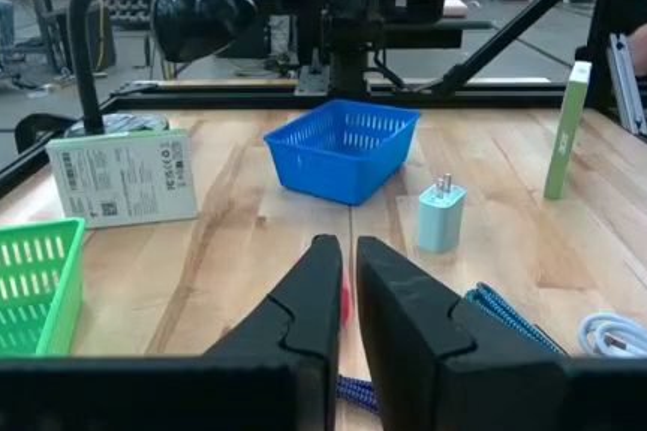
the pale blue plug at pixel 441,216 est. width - 3.7 centimetres.
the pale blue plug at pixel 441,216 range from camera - 38.5 centimetres.
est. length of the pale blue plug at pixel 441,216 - 6.7 centimetres.
